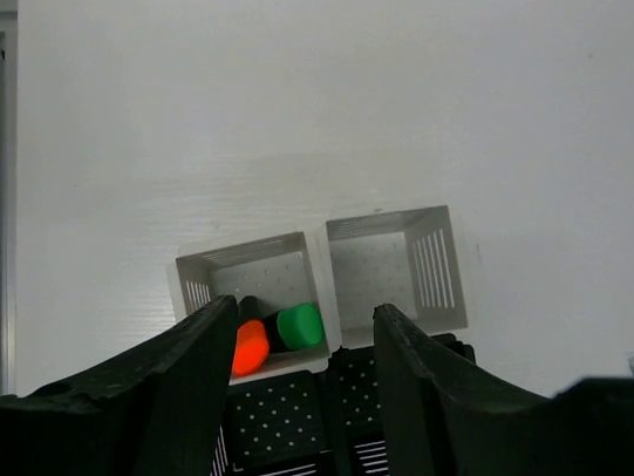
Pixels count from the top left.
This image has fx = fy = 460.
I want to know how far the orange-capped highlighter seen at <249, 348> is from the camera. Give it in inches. 10.3 in
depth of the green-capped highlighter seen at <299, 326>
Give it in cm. 26.6 cm
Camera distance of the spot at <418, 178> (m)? 0.386 m
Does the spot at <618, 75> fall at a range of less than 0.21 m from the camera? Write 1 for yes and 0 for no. 0
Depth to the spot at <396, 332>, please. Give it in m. 0.111 m
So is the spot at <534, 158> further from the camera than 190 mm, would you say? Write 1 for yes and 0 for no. 1
